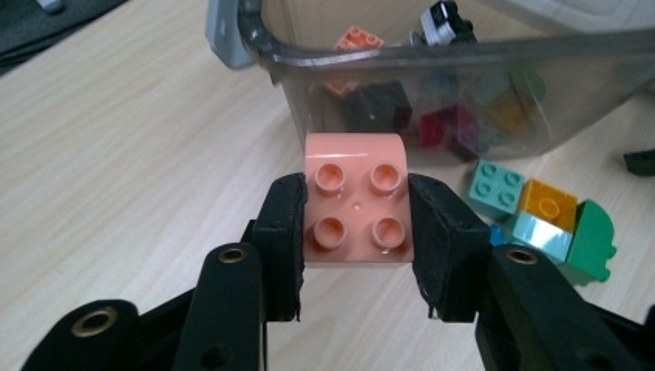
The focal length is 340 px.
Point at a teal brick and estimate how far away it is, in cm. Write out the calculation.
Pixel: (496, 186)
Edge pixels: (487, 215), (503, 168)
Size in pixels = sqrt((503 - 487)^2 + (215 - 168)^2) = 50 px
Real size ≈ 3.4 cm
Depth = focal length * real size / size in pixels = 340 * 3.4 / 50 = 23.1 cm
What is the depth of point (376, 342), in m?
0.206
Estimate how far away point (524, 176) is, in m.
0.231
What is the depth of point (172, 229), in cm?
24.0
